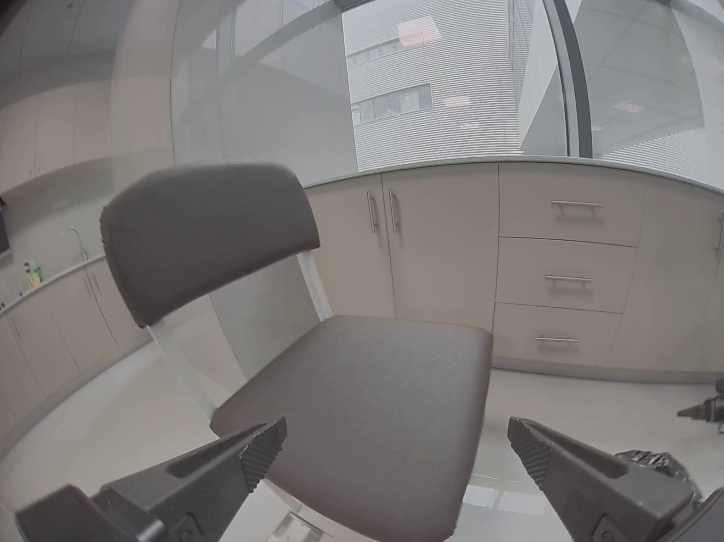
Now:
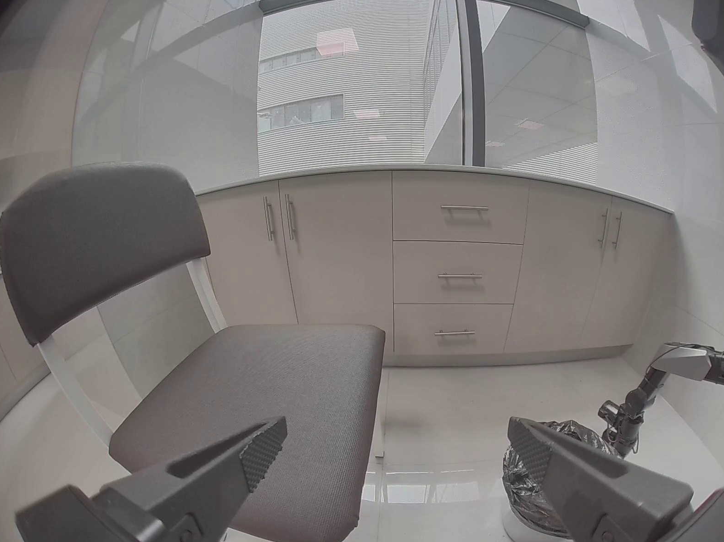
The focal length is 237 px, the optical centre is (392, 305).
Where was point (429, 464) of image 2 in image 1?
[510, 474]
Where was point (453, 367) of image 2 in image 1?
[549, 375]
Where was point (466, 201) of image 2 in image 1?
[577, 195]
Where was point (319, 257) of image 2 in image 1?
[422, 251]
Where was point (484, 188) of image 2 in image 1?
[596, 182]
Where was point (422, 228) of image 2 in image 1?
[530, 224]
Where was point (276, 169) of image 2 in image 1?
[372, 163]
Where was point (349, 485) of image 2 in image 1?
[454, 494]
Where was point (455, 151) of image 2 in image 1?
[555, 138]
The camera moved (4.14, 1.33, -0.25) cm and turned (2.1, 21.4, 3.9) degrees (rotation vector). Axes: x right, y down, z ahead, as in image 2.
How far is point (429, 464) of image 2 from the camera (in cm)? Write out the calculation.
Same point in image 1: (510, 474)
Lens distortion: too large to triangulate
Depth by eye ≈ 60.9 cm
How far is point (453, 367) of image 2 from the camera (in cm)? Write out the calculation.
Same point in image 1: (549, 375)
Lens distortion: too large to triangulate
Depth by eye ≈ 102.4 cm
